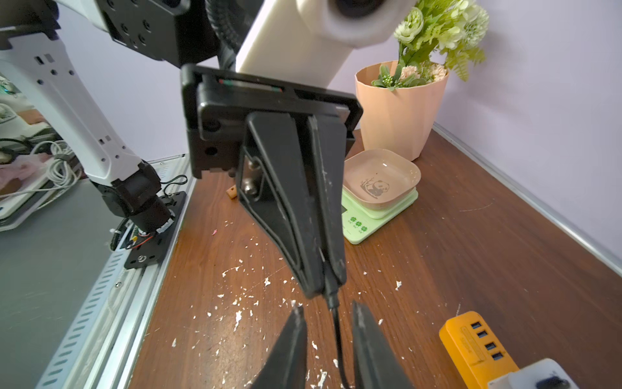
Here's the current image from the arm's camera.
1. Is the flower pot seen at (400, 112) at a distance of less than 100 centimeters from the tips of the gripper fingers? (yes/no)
Yes
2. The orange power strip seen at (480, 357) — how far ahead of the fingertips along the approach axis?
8.2 centimeters
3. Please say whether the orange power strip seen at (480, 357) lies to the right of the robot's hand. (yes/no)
Yes
